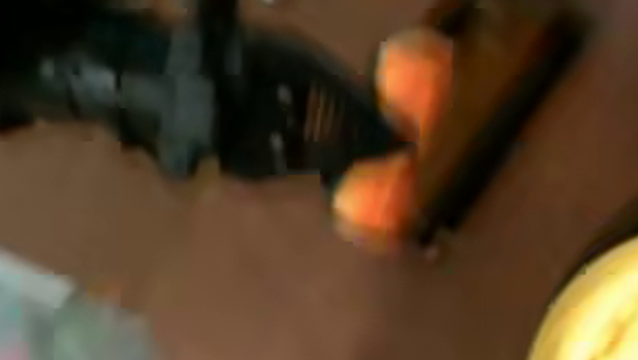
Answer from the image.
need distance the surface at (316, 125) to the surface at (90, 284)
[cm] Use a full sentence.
The actual distance between the surface at (316, 125) and the surface at (90, 284) is close to 90.3 centimeters.
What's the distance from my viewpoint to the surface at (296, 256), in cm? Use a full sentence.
The range from the camera to the surface at (296, 256) is 77.3 centimeters.
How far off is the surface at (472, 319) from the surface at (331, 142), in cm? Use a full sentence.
Going straight from the surface at (331, 142) to the surface at (472, 319) covers 27.7 centimeters.
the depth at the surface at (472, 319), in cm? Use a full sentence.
Measured from the camera, the surface at (472, 319) is 51.9 centimeters away.
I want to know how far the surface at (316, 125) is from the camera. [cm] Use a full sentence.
Along the camera's viewing axis, the surface at (316, 125) is 30.0 centimeters out.
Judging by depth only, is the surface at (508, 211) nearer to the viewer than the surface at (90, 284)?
Yes
